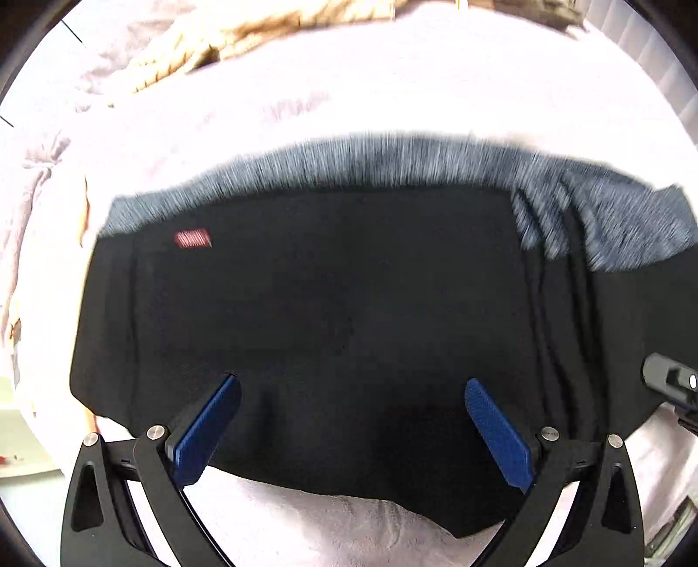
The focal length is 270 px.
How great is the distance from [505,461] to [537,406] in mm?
60

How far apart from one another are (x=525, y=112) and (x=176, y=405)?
1.005ft

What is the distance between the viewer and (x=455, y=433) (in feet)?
0.359

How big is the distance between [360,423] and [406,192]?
0.116 metres

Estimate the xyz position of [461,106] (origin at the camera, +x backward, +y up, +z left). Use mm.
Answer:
(-147, 136, -79)

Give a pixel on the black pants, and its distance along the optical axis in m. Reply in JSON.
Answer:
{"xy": [332, 305], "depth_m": 0.124}

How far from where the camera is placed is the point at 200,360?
0.405 feet

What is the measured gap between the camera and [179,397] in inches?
4.65

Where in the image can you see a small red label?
(193, 239)

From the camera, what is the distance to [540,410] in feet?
0.345

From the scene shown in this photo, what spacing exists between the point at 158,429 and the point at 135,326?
10.2cm

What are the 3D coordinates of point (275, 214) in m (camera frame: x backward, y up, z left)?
(-0.133, 0.042, 0.040)

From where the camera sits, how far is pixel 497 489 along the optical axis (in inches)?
3.90

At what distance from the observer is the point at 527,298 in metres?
0.117

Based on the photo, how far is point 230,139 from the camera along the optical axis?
6.73 inches

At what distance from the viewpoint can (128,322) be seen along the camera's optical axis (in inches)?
5.12

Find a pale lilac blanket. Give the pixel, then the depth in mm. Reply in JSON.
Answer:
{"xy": [371, 100], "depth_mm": 158}

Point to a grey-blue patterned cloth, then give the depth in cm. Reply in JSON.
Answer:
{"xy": [393, 162], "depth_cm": 12.5}
